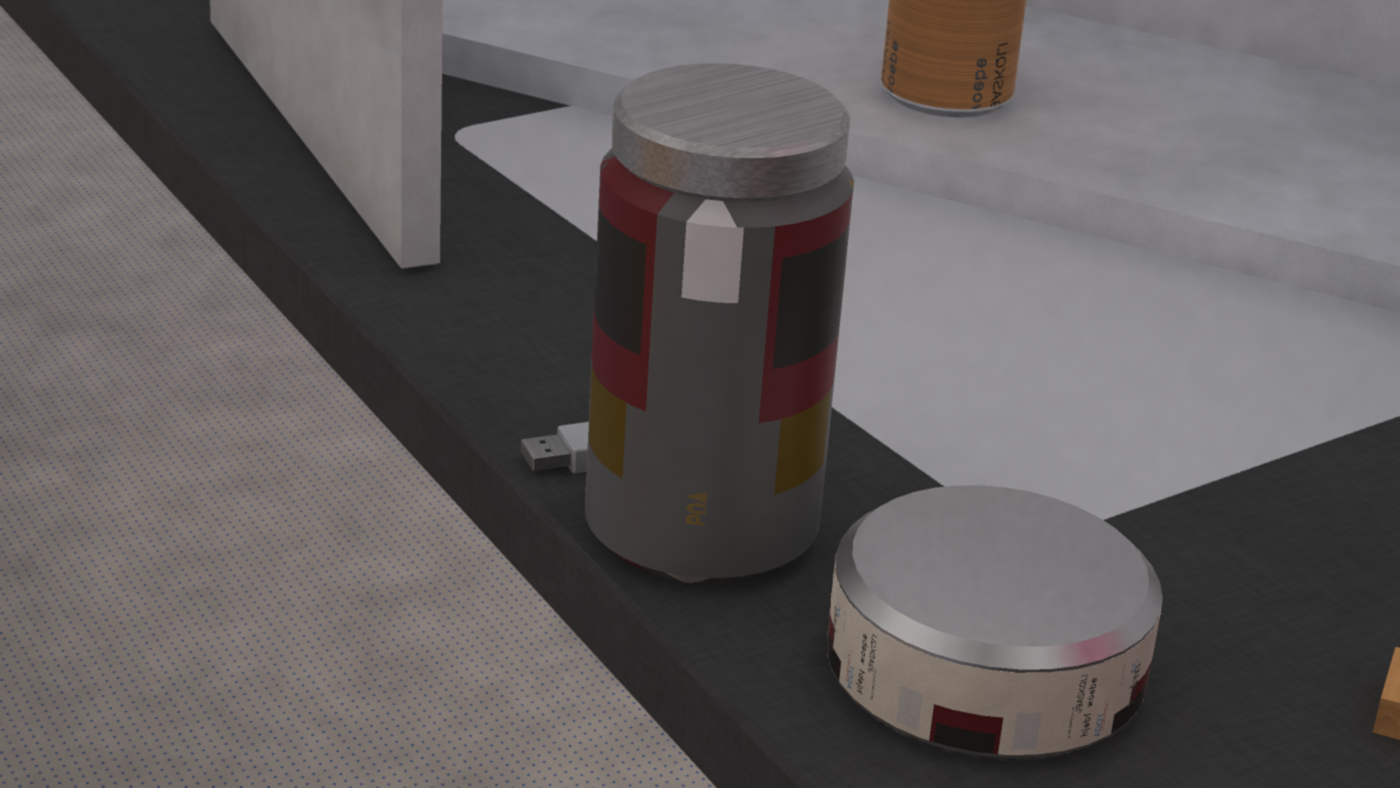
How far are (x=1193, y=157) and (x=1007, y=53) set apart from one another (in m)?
0.082

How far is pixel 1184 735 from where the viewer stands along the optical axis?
2.044ft

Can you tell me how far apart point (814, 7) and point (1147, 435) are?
347 mm

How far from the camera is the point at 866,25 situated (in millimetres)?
1028

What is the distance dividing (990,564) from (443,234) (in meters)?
0.307

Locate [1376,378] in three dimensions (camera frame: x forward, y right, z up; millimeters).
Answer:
(806, 226, 5)

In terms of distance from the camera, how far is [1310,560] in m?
0.702

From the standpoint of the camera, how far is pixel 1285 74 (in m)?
1.007

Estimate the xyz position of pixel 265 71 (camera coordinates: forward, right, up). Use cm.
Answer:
(95.4, -17.2, 12.8)

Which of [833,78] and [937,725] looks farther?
[833,78]

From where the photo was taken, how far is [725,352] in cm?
63.0

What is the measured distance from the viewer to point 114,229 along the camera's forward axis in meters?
2.390

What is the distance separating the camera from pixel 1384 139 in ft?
3.114

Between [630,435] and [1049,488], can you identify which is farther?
[1049,488]

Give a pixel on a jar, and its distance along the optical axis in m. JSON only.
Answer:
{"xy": [716, 319], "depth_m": 0.625}

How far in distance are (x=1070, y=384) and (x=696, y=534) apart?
0.185 m

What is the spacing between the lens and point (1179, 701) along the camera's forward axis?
0.636 meters

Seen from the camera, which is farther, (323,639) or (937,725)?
(323,639)
